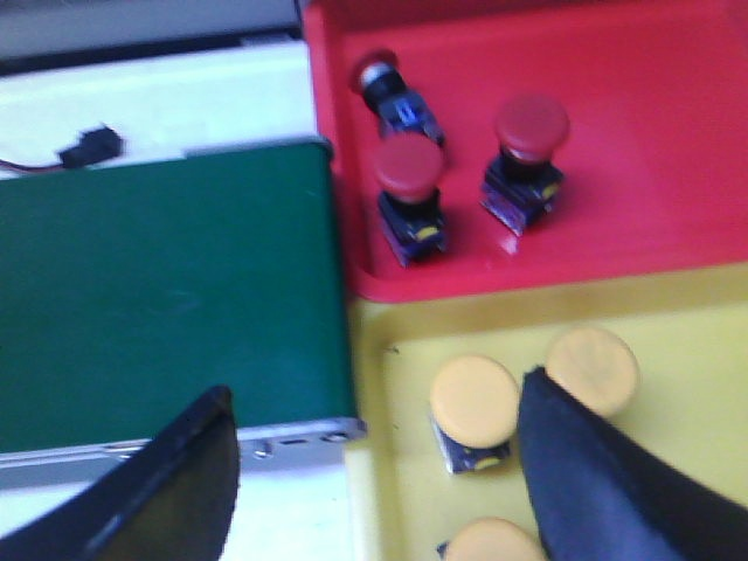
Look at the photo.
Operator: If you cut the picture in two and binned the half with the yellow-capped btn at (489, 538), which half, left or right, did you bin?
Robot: Right
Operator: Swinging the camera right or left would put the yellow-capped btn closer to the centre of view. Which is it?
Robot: Right
